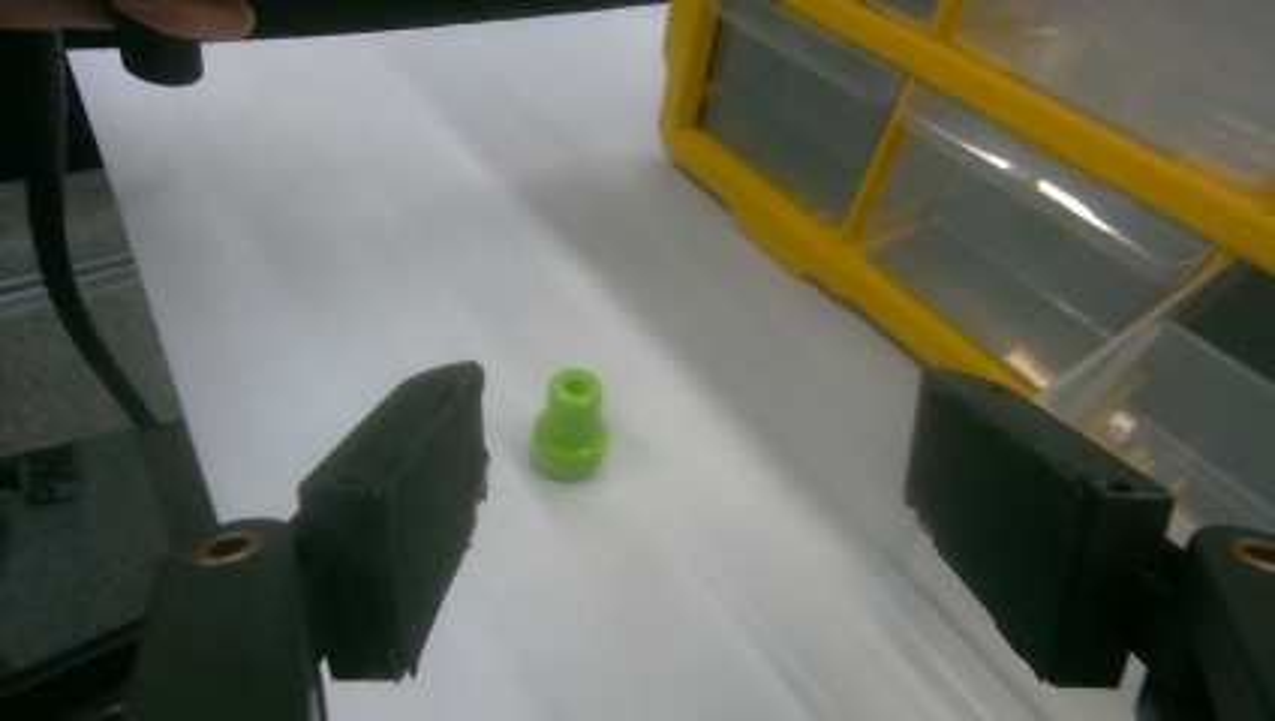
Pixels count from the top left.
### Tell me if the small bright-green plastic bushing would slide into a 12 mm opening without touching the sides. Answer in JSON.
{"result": false}

